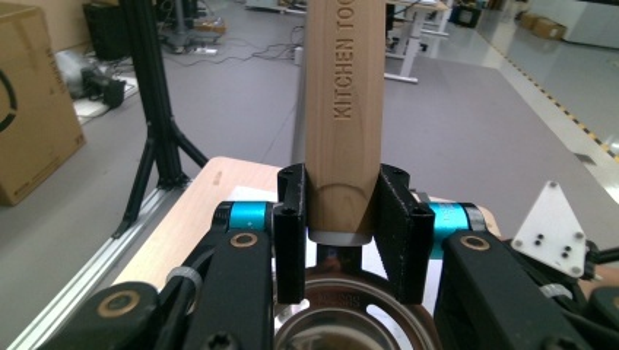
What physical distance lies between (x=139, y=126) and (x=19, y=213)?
76.4 centimetres

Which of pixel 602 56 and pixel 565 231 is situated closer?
pixel 565 231

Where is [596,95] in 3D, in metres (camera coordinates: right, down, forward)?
(2.992, -0.833, 3.284)

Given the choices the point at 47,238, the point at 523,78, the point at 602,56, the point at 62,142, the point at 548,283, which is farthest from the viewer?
the point at 602,56

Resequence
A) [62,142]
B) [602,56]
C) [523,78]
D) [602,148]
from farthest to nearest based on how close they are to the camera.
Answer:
[602,56] > [523,78] > [602,148] > [62,142]

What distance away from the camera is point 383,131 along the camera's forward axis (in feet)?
7.047

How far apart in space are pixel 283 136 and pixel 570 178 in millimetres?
1781

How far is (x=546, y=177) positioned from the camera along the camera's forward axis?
192.7 centimetres

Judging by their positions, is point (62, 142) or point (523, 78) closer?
point (62, 142)

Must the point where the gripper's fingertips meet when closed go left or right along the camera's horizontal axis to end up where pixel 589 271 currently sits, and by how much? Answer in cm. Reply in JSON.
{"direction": "right", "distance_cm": 24.1}

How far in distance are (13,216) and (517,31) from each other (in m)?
6.745

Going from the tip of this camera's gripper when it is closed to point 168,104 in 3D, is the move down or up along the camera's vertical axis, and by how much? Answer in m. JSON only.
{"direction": "up", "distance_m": 0.287}

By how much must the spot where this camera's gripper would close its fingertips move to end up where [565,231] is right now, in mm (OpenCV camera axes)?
(224, 44, 173)

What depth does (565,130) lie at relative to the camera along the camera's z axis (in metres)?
2.499

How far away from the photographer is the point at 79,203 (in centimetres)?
133.4

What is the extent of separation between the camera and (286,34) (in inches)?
152.39

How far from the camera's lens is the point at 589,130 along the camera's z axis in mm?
2545

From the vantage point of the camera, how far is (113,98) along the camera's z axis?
1.941 metres

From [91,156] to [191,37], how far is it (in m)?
2.146

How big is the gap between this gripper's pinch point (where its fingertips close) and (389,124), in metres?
2.235

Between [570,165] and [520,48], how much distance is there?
11.139 feet

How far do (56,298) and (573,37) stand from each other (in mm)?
6869

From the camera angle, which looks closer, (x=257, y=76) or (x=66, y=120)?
(x=66, y=120)

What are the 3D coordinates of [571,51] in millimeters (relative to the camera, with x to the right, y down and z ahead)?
(4039, -1906, 4850)

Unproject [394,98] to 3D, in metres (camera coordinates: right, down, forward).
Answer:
(0.711, -0.641, 2.643)

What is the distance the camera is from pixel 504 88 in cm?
314.3

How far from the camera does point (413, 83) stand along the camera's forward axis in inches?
116.99
